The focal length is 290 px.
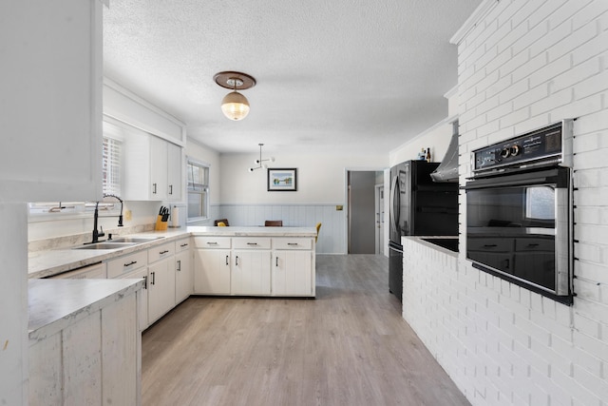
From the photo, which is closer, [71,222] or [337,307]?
[71,222]

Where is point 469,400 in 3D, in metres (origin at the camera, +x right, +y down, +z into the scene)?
(1.00, 1.19, 1.77)

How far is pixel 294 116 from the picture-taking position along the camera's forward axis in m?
3.79

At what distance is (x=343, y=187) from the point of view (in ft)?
21.6

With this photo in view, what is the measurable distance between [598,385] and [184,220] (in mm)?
4786

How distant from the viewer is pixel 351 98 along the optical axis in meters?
3.12

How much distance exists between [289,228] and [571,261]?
3.04 m

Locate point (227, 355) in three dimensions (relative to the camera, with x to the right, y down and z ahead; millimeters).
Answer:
(-605, 1203, 2324)

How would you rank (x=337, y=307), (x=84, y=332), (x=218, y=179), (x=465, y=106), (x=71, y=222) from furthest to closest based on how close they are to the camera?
(x=218, y=179)
(x=337, y=307)
(x=71, y=222)
(x=465, y=106)
(x=84, y=332)

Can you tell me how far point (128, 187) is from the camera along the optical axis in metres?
3.40

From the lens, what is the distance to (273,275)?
3.59 m

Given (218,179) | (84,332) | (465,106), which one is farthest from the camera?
(218,179)

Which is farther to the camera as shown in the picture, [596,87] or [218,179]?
[218,179]

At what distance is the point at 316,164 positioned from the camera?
665 cm

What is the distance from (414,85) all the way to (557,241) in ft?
6.83

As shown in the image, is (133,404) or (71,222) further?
(71,222)

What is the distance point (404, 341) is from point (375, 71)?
233 cm

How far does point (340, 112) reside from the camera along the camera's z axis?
361cm

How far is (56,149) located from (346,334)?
2596 millimetres

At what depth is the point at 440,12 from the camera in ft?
5.71

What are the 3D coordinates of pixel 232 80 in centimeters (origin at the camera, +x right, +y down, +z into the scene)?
(-63, -108, 259)

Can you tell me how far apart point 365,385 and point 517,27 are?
223 centimetres

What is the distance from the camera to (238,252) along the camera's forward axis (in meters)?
3.59
